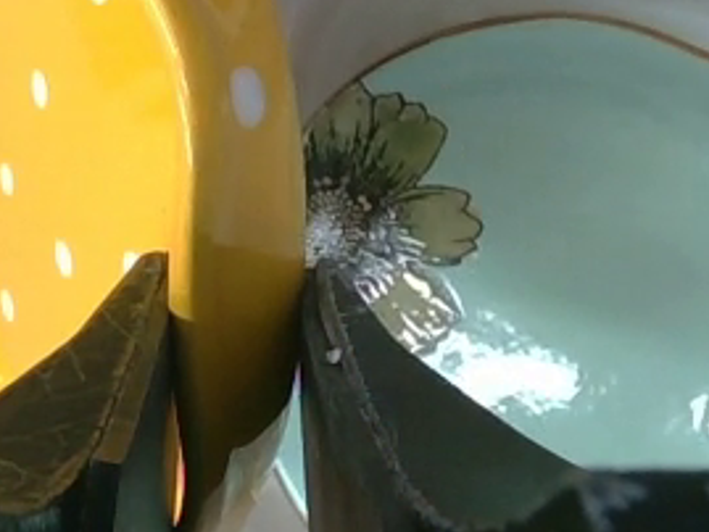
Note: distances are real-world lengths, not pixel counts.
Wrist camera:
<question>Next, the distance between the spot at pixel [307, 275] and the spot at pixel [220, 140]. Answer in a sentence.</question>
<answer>Between the spot at pixel [307, 275] and the spot at pixel [220, 140], the distance is 0.027 m.</answer>
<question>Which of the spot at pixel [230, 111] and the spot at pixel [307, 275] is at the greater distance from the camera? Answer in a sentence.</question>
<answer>Between the spot at pixel [230, 111] and the spot at pixel [307, 275], the one lying at greater depth is the spot at pixel [307, 275].</answer>
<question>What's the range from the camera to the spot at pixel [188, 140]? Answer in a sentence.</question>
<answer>Relative to the camera, the spot at pixel [188, 140] sits at a depth of 0.108 m.</answer>
